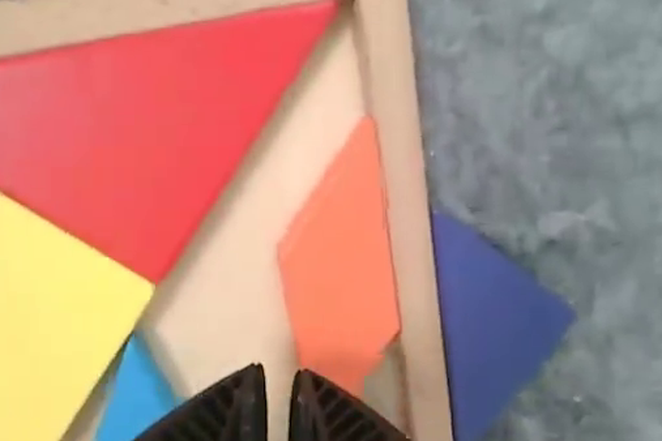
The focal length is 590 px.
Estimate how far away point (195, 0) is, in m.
0.123
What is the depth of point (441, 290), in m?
0.147
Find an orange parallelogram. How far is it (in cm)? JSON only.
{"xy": [341, 258], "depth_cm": 14.2}
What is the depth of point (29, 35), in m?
0.121
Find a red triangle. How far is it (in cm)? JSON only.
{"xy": [107, 124], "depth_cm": 12.7}
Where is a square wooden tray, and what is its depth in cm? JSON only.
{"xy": [400, 175], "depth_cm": 13.8}
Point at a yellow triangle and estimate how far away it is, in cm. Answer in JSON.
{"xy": [3, 333], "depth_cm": 13.6}
